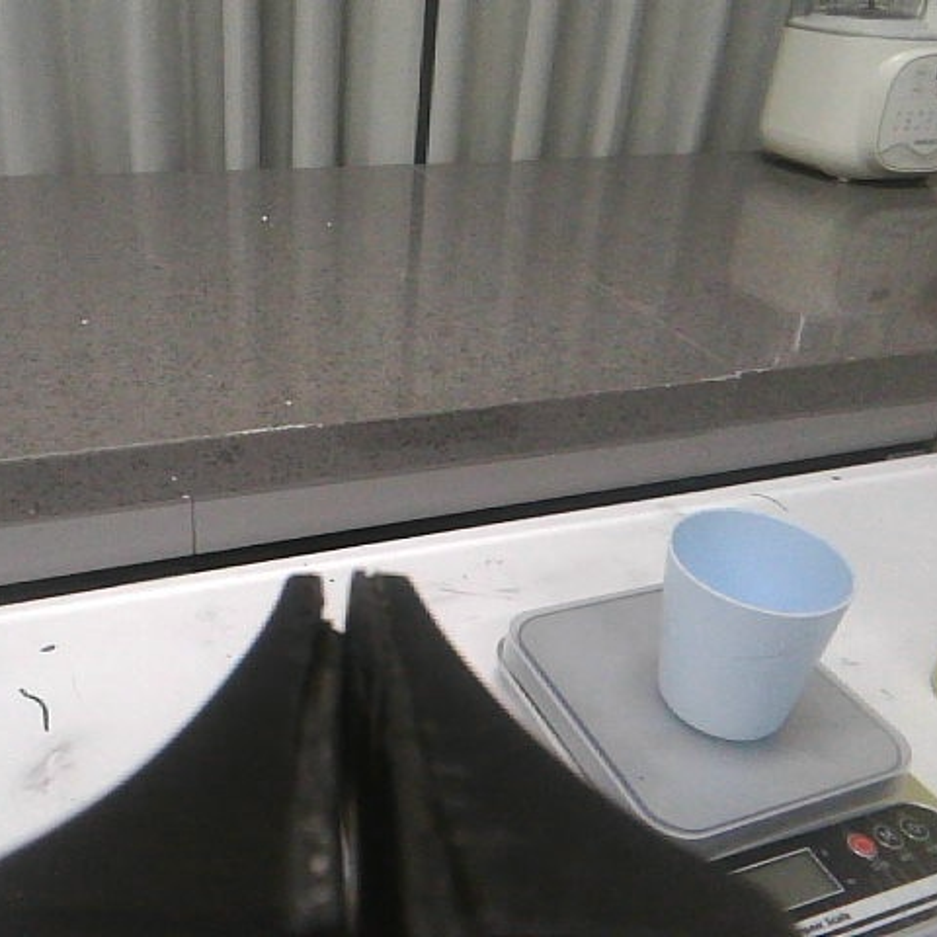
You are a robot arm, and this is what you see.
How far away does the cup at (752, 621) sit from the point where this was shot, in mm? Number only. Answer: 389
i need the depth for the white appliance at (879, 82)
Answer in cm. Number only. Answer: 109.2
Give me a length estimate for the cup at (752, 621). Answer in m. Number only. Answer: 0.102
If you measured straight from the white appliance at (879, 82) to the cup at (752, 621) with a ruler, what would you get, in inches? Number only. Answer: 37.4
